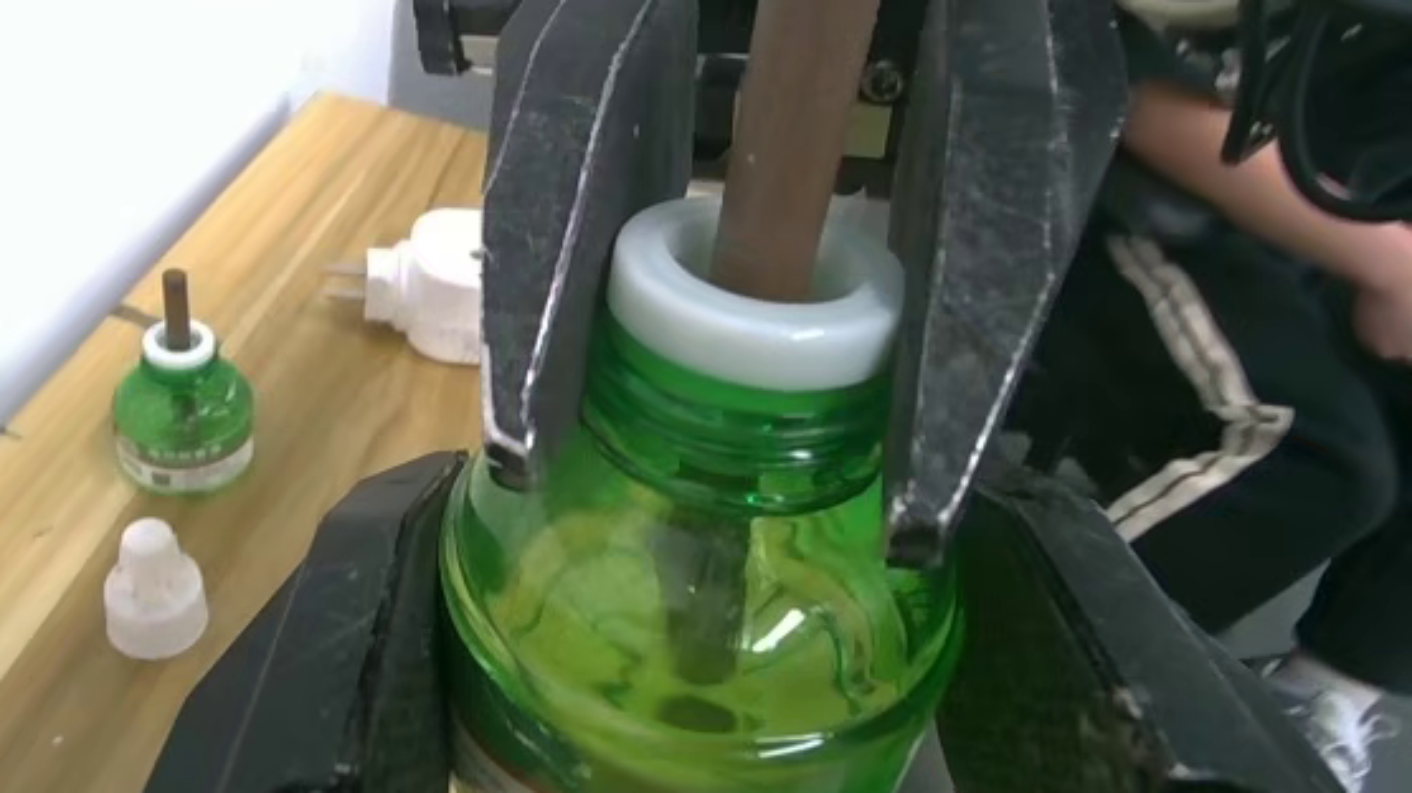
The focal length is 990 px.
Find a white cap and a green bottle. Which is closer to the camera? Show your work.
White cap: pixel (153, 586), depth ≈ 25.2 cm
Green bottle: pixel (698, 675), depth ≈ 7.1 cm
Depths: 7.1 < 25.2
Closer to the camera: green bottle
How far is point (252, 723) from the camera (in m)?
0.061
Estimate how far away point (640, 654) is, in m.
0.072
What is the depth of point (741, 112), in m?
0.065
